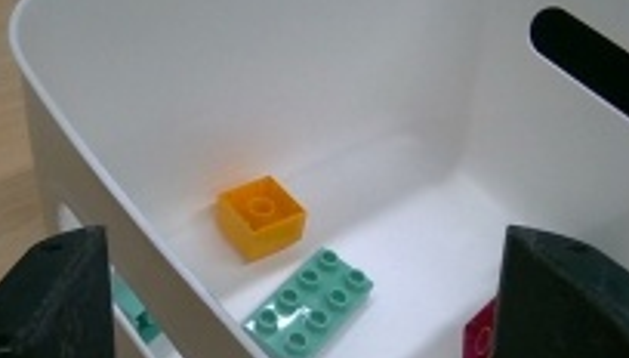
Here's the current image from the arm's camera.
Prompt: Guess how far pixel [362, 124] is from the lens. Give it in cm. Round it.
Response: That's 39 centimeters.

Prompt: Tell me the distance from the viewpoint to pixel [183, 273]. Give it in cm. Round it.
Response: The camera is 14 centimeters from pixel [183, 273].

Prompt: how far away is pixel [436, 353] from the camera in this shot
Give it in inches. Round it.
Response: The depth is 12 inches.

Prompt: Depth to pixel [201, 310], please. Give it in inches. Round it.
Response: 5 inches from the camera.

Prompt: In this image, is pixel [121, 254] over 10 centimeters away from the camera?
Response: yes

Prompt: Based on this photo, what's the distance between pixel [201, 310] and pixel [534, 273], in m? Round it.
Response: The distance is about 0.07 meters.

